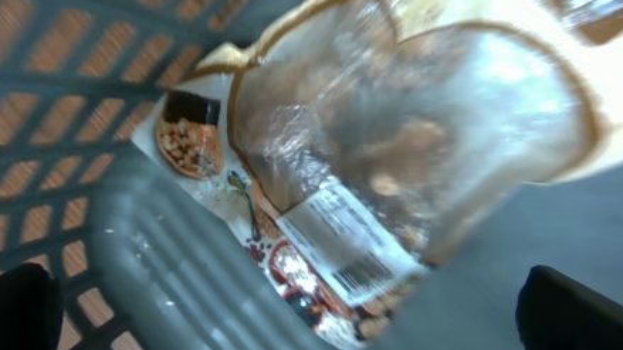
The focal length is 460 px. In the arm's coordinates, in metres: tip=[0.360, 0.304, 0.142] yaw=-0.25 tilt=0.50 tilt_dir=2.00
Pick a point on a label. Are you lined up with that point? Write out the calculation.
Label: at (362, 262)
Spot straight below the gripper: (347, 197)
Gap right in the image: about 0.007 m
Gap up in the image: about -0.026 m
Image right, in the arm's axes = (cos(yaw), sin(yaw)) = (cos(-0.25), sin(-0.25)) = (0.969, -0.247)
Image up, in the arm's axes = (-sin(yaw), cos(yaw)) = (0.247, 0.969)
Move = gap right * image right + gap up * image up = 0.007 * (0.969, -0.247) + (-0.026) * (0.247, 0.969) = (0.000, -0.027) m
Goal = tip + move = (0.360, 0.304) + (0.000, -0.027) = (0.360, 0.277) m
Distance to move = sqrt(0.000^2 + (-0.027)^2) = 0.027 m
Lined up (within 0.02 m)? 0.027 >= 0.02, so no
